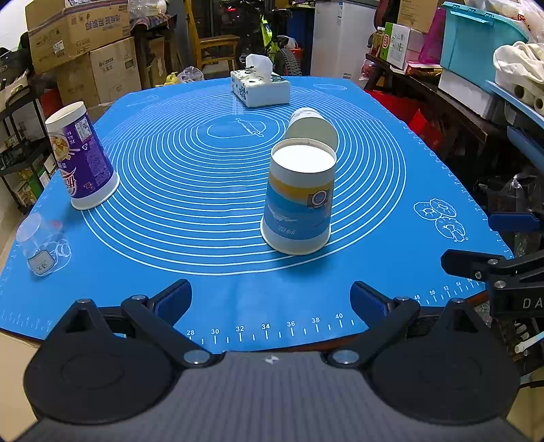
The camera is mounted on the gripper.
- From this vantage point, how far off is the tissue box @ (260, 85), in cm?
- It's roughly 43 cm from the lens.
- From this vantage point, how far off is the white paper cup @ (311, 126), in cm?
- About 29 cm from the camera.
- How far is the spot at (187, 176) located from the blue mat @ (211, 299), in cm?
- 17 cm or so.
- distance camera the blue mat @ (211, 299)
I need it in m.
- 0.20 m from the camera.
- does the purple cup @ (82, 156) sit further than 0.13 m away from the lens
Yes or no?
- yes
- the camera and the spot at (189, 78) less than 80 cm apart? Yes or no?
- no
